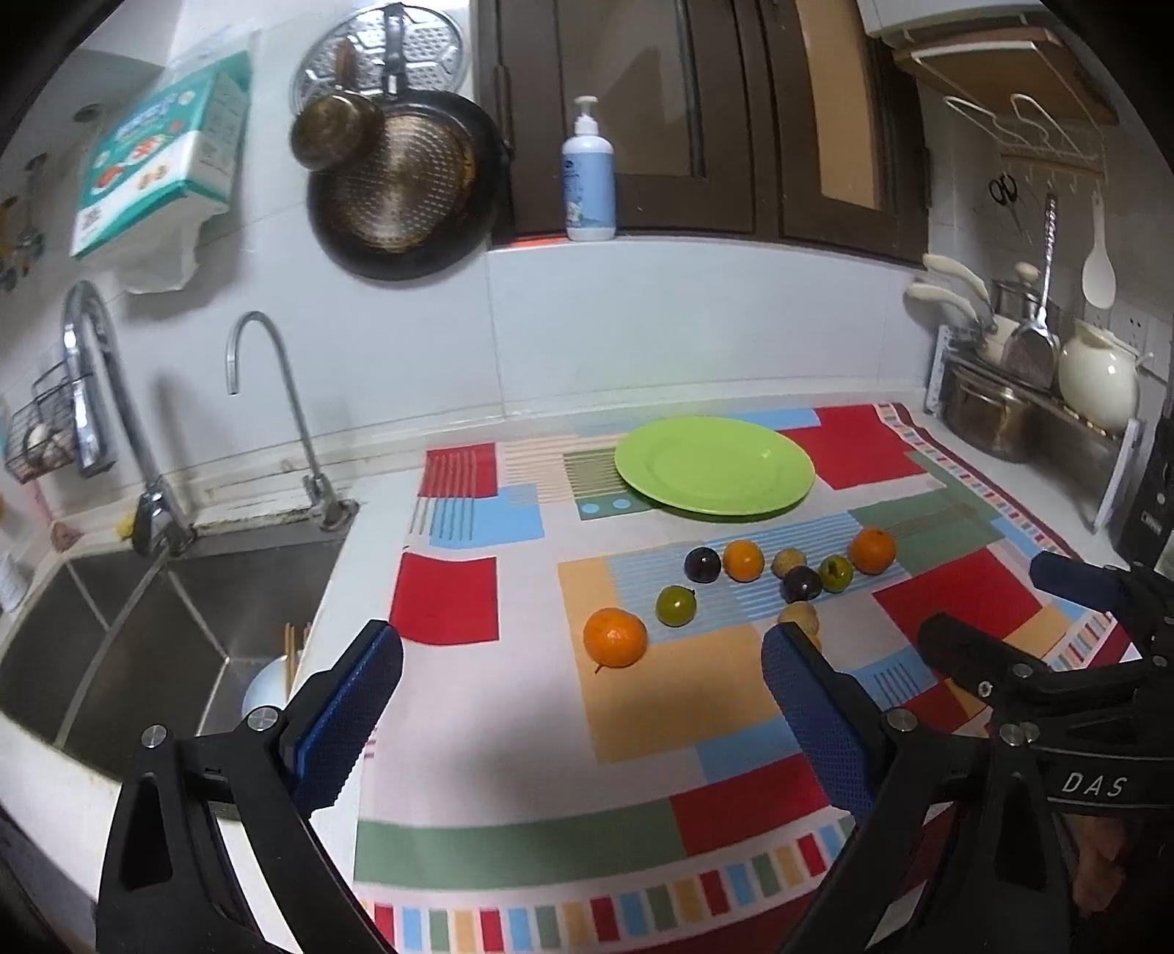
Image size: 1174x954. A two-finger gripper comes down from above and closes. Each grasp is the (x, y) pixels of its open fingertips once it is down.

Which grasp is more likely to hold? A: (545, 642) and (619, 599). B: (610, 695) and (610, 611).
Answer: B

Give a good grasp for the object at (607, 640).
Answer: [[561, 644], [670, 653]]

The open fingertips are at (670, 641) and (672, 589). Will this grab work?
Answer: Yes

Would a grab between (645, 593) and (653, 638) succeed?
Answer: No

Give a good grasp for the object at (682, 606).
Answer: [[650, 602], [700, 627]]

